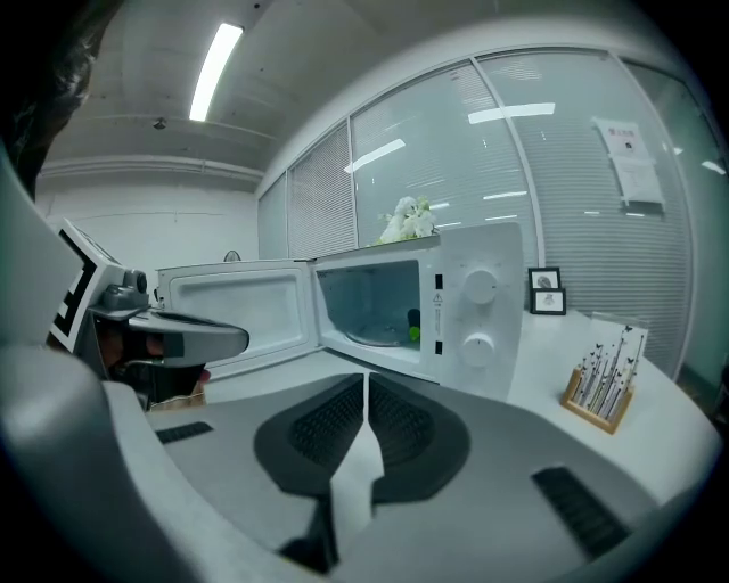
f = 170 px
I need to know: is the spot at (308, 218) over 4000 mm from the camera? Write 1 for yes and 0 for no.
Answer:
0
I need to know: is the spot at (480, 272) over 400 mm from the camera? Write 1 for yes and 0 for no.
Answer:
0
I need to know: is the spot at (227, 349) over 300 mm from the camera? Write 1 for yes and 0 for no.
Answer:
0
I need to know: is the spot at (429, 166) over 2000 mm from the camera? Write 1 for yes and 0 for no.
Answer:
0
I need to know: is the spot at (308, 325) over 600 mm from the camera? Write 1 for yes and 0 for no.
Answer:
0
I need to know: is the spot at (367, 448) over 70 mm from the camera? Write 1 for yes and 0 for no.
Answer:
1
